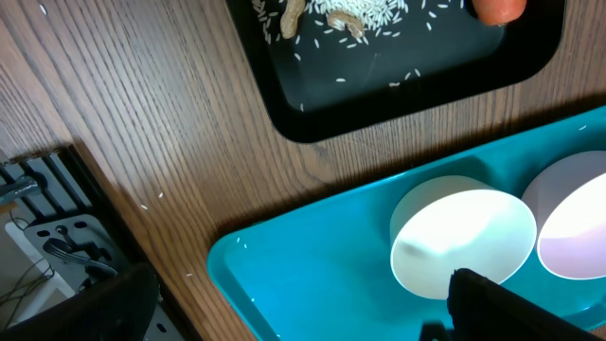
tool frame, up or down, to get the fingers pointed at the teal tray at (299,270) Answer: Down
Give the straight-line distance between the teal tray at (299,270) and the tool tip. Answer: Around 24.4cm
